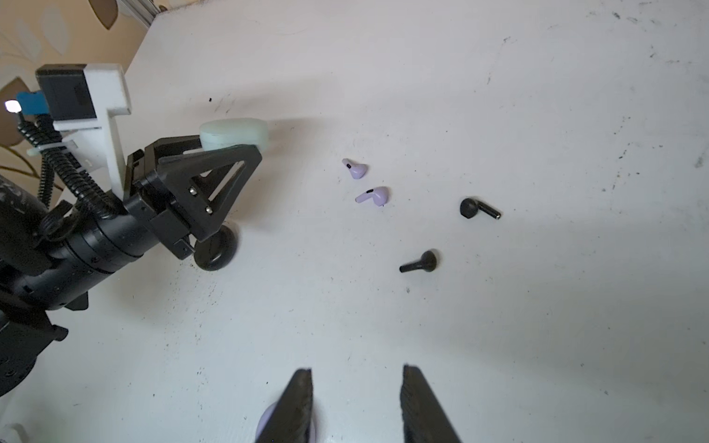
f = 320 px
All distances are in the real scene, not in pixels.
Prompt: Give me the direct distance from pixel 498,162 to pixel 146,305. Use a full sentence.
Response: The 3D distance between pixel 498,162 and pixel 146,305 comes to 41.2 centimeters.

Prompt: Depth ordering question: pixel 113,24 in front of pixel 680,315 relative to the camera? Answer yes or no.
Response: No.

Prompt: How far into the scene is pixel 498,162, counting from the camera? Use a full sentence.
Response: Pixel 498,162 lies at roughly 28.3 centimeters from the camera.

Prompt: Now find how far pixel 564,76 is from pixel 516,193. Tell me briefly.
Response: Straight-line distance, pixel 516,193 to pixel 564,76: 12.2 centimeters.

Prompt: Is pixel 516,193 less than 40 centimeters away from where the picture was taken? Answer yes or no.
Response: Yes.

